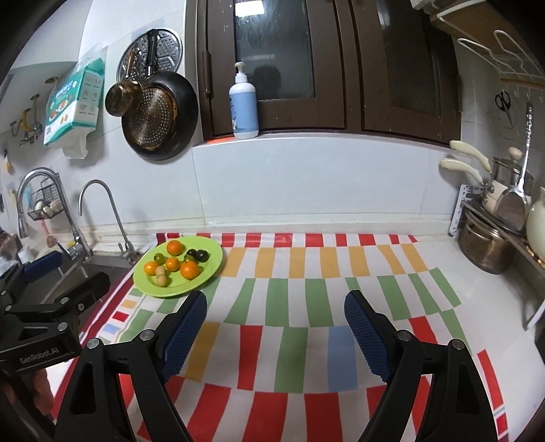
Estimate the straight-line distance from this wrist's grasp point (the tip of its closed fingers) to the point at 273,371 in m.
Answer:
0.178

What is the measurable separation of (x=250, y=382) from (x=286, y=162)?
419 millimetres

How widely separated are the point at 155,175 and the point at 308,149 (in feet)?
1.283

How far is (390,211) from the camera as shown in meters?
0.486

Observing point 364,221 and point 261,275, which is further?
point 364,221

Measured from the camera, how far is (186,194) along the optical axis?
0.496m

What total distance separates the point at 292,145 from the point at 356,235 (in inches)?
10.43

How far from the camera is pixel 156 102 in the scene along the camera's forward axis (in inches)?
13.16

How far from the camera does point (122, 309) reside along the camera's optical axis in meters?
0.320

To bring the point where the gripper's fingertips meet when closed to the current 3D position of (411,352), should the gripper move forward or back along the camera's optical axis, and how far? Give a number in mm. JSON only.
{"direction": "back", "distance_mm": 72}

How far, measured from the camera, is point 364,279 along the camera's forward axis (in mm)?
376

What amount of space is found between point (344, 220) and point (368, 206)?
0.234 ft

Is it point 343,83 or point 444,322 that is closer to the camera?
point 444,322

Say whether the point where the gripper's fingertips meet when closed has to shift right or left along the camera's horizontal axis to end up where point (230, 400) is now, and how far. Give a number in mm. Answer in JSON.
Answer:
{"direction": "left", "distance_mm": 57}

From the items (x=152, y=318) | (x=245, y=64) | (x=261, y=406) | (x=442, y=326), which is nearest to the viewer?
(x=261, y=406)

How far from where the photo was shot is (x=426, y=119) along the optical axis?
15.84 inches

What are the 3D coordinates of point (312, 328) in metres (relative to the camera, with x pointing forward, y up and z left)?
(0.293, -0.143, -0.055)

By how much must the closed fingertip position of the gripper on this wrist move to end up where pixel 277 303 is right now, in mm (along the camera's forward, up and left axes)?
(214, -82, -2)

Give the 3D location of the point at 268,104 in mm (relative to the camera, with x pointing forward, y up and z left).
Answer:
(438, 314, 17)

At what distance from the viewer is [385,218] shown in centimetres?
48.8

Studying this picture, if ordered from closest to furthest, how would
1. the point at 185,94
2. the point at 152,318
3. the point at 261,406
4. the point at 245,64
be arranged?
the point at 261,406 → the point at 152,318 → the point at 185,94 → the point at 245,64

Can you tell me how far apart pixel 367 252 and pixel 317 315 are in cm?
21.5

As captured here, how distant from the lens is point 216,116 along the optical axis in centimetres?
45.5

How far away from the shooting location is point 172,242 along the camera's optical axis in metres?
0.468

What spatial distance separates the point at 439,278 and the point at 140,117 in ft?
2.446

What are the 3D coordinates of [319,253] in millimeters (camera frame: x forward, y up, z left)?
(465, -43, -98)
